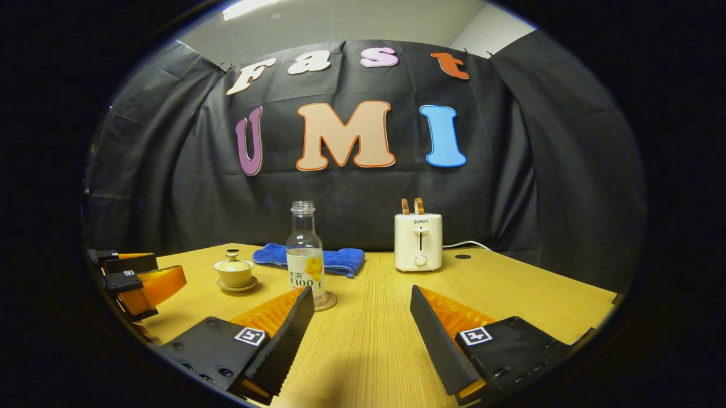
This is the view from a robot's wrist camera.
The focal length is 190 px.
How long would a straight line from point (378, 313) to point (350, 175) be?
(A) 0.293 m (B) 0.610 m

B

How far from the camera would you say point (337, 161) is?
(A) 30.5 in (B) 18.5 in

A

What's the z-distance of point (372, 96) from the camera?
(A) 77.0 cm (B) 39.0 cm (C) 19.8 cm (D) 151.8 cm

A

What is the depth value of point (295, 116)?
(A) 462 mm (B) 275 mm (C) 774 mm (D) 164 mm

C

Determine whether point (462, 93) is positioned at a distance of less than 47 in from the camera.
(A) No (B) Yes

B

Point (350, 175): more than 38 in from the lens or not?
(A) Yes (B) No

B

